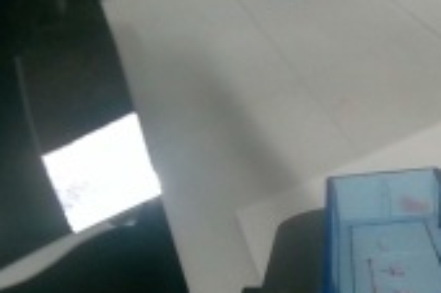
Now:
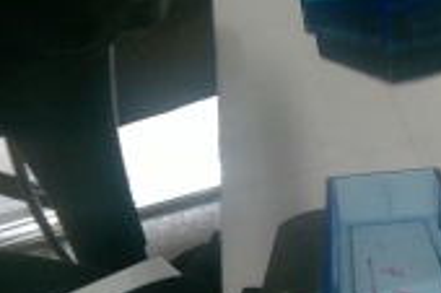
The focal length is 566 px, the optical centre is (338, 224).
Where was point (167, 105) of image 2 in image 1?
[63, 135]
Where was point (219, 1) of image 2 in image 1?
[108, 3]
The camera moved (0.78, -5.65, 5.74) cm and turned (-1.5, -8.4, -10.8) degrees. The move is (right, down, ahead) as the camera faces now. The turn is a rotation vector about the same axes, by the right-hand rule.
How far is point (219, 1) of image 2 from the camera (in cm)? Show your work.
In image 1: (108, 3)
Lens distortion: small
Corrected for the turn = (108, 3) rotated by (1.5, 8.4, 10.8) degrees = (242, -35)
Parallax in y = -35 - 1 = -36 px
Pixels from centre = -35 - 224 = -259 px
Depth = (focal length * move down - pixels from centre * move ahead) / parallax = (566 * (-5.65) - (-259) * 5.74) / (-36) = (-3197.9 - (-1486.66)) / (-36) = -1711.24 / (-36) = 47.5 cm
